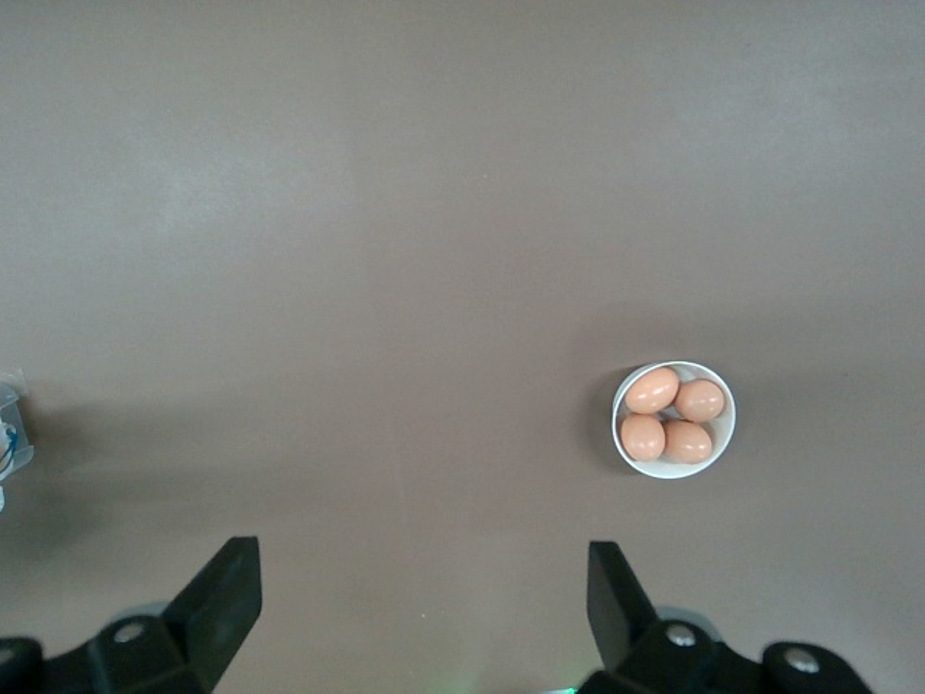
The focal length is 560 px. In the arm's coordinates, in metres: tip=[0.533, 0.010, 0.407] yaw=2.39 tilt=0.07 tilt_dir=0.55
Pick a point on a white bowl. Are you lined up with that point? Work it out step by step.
White bowl: at (662, 469)
Spot straight below the gripper: (458, 335)
Error right in the picture ≈ 0.197 m
Error up in the picture ≈ -0.128 m
Picture right, in the arm's axes = (cos(yaw), sin(yaw)) = (cos(2.39), sin(2.39)) = (-0.731, 0.683)
Picture up, in the arm's axes = (-sin(yaw), cos(yaw)) = (-0.683, -0.731)
Move = error right · picture right + error up · picture up = 0.197 · (-0.731, 0.683) + (-0.128) · (-0.683, -0.731) = (-0.057, 0.228) m
Goal = tip + move = (0.533, 0.010) + (-0.057, 0.228) = (0.476, 0.238) m
Distance to move = √((-0.057)² + 0.228²) = 0.235 m
Lined up (within 0.02 m)? 0.235 ≥ 0.02, so no
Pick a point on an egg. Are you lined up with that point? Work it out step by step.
Egg: at (654, 391)
Spot straight below the gripper: (458, 335)
Error right in the picture ≈ 0.185 m
Error up in the picture ≈ -0.050 m
Picture right, in the arm's axes = (cos(yaw), sin(yaw)) = (cos(2.39), sin(2.39)) = (-0.731, 0.683)
Picture up, in the arm's axes = (-sin(yaw), cos(yaw)) = (-0.683, -0.731)
Move = error right · picture right + error up · picture up = 0.185 · (-0.731, 0.683) + (-0.050) · (-0.683, -0.731) = (-0.101, 0.163) m
Goal = tip + move = (0.533, 0.010) + (-0.101, 0.163) = (0.432, 0.173) m
Distance to move = √((-0.101)² + 0.163²) = 0.192 m
Lined up (within 0.02 m)? 0.192 ≥ 0.02, so no
